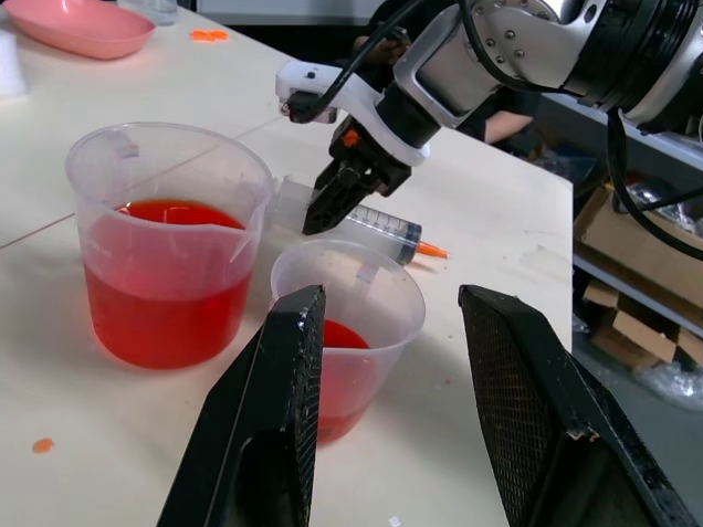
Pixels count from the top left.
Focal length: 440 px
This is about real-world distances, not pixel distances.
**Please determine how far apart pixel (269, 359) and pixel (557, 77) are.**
That's roughly 0.244 m.

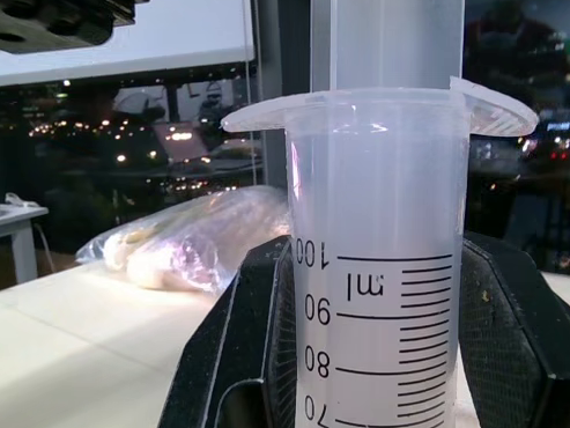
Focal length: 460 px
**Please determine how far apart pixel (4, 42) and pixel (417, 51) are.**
That's roughly 0.093 m.

